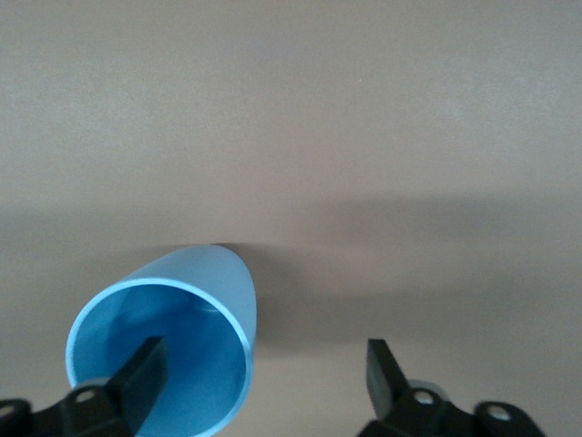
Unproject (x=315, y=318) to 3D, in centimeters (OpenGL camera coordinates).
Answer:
(1.6, -7.2, -25.7)

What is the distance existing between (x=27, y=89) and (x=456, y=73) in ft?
0.911

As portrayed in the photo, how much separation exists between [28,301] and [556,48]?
1.311 ft

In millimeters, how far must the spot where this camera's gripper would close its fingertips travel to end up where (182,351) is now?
81

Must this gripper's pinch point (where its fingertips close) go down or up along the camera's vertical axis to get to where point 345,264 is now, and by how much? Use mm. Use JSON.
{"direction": "up", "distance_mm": 28}

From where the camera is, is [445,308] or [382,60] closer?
[382,60]

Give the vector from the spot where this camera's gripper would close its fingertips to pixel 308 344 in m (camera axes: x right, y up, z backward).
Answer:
(0.022, -0.033, -0.097)

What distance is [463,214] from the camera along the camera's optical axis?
243 millimetres

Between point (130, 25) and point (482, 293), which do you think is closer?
point (130, 25)

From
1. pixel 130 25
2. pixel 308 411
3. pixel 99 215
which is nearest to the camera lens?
pixel 130 25

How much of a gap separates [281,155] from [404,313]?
144 mm

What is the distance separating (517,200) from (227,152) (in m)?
0.201

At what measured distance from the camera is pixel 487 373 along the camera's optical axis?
266mm

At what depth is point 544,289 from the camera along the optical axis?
25.3 centimetres

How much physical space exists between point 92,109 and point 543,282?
33.5 cm

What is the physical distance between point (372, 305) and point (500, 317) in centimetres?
9.6

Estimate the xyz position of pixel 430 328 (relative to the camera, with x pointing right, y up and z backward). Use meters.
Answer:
(0.101, -0.080, -0.258)

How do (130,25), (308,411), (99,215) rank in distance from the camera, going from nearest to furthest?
(130,25) → (99,215) → (308,411)

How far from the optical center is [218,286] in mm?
167

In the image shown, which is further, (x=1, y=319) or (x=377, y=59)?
(x=1, y=319)

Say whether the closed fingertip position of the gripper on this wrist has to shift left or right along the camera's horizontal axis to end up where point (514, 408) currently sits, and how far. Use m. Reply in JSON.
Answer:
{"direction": "right", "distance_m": 0.072}

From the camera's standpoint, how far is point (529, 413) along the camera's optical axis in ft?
0.895

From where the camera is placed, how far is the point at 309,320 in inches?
10.11

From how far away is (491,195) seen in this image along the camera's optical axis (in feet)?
0.789

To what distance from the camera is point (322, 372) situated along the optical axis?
0.265 metres

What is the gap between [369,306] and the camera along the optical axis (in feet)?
0.837

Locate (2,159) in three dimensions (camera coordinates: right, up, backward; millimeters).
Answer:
(-196, 40, -234)
